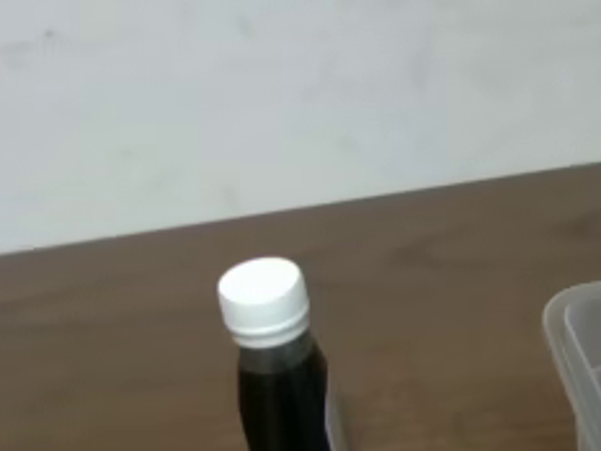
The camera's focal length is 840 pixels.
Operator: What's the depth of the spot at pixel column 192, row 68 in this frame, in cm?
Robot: 59.4 cm.
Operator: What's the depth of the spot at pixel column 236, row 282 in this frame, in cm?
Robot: 30.9 cm.
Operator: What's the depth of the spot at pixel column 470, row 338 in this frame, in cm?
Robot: 44.7 cm.
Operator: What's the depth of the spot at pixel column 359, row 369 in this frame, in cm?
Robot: 44.1 cm.
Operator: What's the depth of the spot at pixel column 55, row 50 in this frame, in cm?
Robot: 59.1 cm.
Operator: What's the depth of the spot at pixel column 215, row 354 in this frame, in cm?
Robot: 48.0 cm.
